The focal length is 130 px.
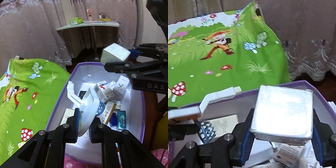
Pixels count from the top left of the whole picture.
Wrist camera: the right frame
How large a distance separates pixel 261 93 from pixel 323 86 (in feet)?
3.679

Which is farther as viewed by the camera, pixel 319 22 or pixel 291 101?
pixel 319 22

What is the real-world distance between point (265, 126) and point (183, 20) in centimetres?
85.5

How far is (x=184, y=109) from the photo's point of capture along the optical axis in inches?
4.78

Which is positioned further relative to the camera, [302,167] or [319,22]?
[319,22]

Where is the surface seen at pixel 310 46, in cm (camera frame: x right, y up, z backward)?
(39.2, 25.9, -82.0)

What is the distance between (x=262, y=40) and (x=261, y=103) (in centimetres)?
32.8

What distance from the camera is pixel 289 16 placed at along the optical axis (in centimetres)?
68.3

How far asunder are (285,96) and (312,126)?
0.101 ft

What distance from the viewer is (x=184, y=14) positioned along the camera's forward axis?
0.670m

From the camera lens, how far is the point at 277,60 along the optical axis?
340 millimetres

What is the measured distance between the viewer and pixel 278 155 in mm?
215

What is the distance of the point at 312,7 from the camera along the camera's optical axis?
626 millimetres

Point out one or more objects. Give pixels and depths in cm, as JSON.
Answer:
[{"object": "white box", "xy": [283, 115], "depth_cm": 9.2}]

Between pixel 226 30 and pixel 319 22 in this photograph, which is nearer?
pixel 226 30

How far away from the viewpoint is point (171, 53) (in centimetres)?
50.8

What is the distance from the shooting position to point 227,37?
1.764 ft

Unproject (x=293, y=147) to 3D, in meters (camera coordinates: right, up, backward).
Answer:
(0.071, -0.119, -0.219)
